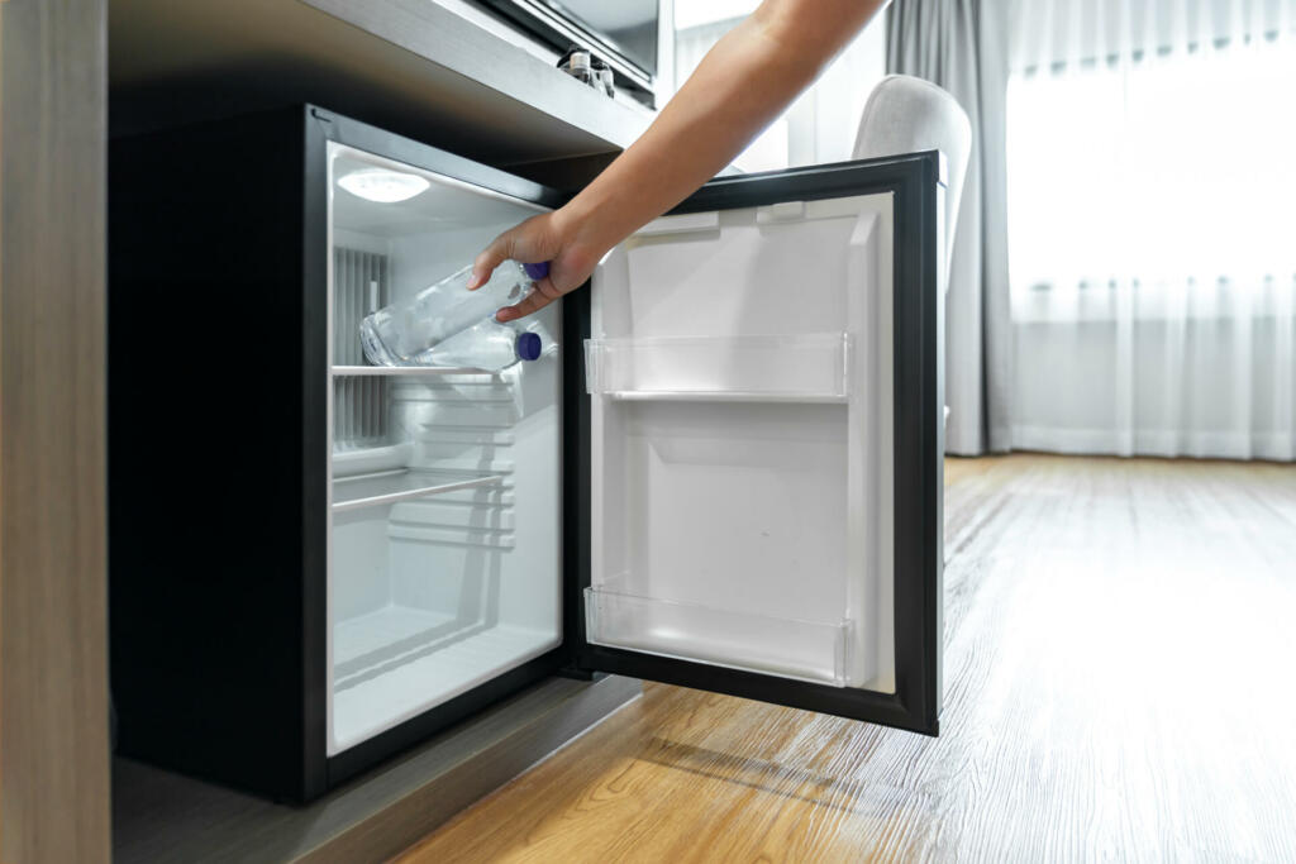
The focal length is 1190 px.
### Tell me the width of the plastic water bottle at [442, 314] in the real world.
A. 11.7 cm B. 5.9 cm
B

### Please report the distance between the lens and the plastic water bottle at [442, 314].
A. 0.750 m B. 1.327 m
B

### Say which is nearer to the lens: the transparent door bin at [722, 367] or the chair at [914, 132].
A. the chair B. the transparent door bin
B

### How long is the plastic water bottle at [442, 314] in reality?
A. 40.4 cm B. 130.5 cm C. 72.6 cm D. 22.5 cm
D

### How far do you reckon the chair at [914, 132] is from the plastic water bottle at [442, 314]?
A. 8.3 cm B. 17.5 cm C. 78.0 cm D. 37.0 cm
C

